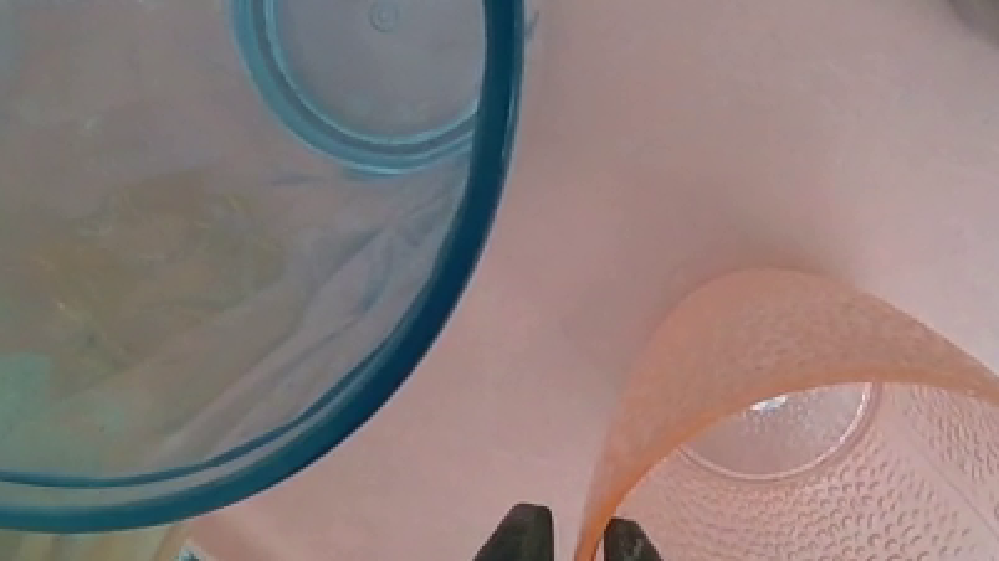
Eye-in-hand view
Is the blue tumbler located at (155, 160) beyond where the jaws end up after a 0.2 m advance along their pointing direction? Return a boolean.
false
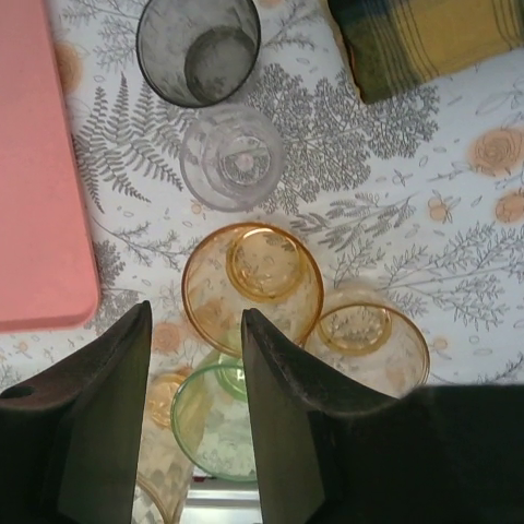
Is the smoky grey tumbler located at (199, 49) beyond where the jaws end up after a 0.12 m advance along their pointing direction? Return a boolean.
true
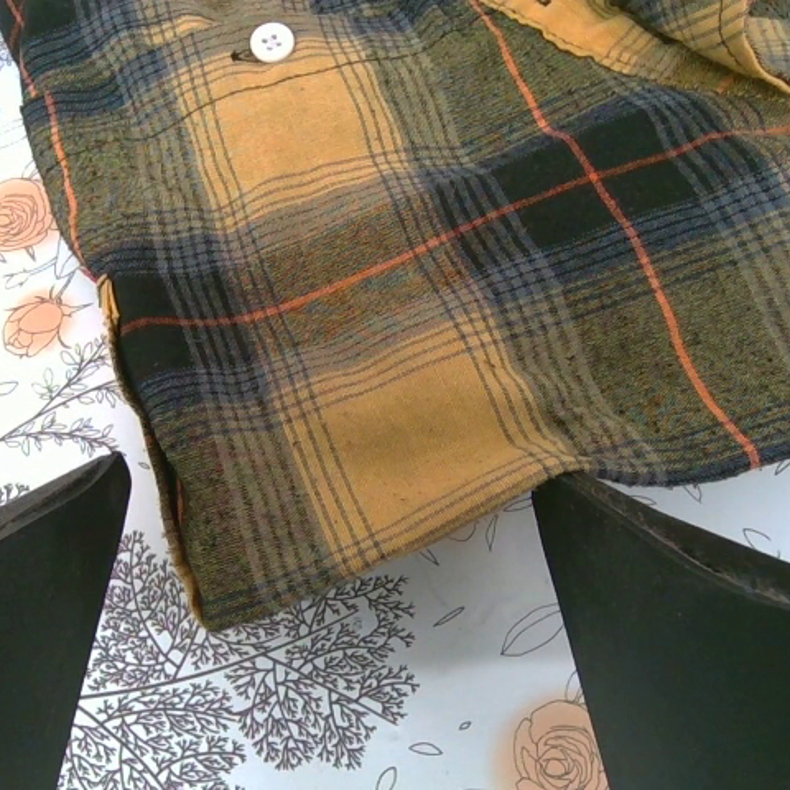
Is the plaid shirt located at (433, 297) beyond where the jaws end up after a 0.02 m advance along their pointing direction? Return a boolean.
true
